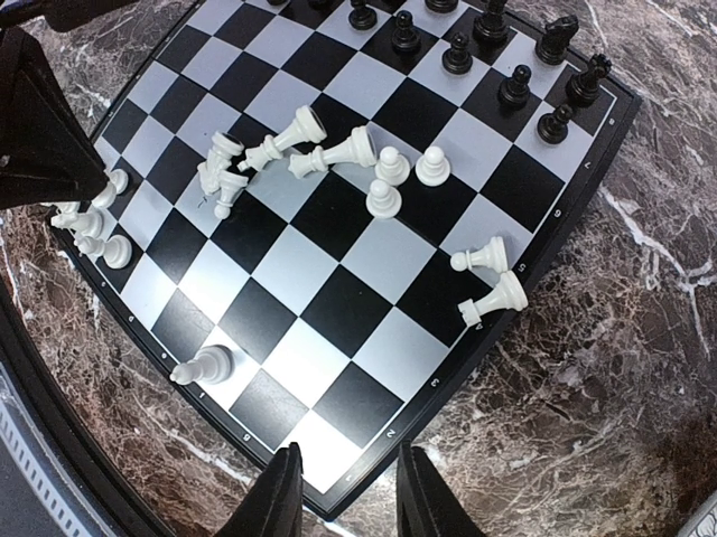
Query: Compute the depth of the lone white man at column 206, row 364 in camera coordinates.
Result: 17cm
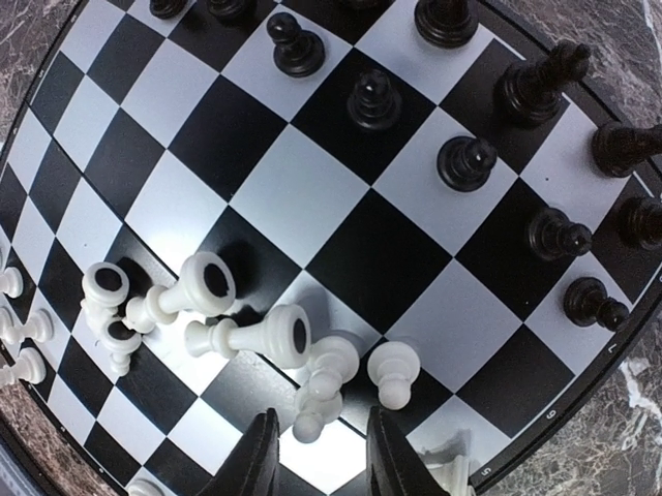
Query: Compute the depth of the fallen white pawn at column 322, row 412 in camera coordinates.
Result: 9cm
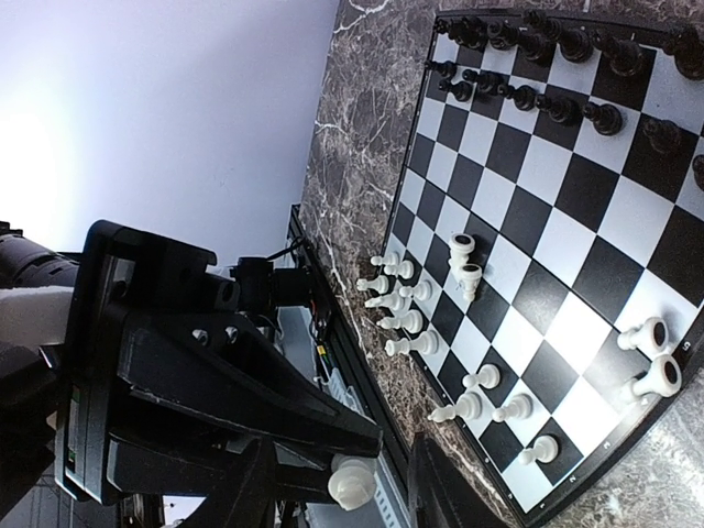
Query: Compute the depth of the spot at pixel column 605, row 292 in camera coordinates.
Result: 15cm
